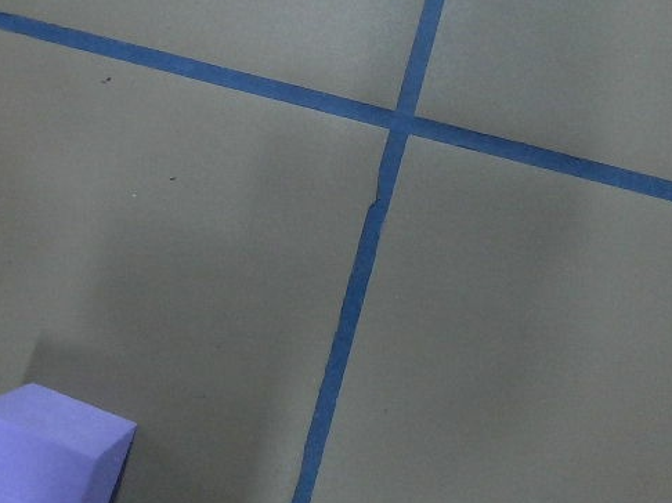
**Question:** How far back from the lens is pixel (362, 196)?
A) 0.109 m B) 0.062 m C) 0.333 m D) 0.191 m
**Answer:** C) 0.333 m

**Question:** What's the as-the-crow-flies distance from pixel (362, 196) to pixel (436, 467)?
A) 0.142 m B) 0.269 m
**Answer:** A) 0.142 m

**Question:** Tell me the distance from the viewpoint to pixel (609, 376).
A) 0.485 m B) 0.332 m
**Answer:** B) 0.332 m

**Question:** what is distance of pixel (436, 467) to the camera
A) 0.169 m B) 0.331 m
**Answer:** B) 0.331 m

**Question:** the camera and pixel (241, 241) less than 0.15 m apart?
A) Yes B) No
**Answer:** B) No

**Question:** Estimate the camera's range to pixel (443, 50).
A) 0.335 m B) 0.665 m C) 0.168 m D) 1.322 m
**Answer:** A) 0.335 m

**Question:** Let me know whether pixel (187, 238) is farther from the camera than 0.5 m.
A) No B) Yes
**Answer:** A) No

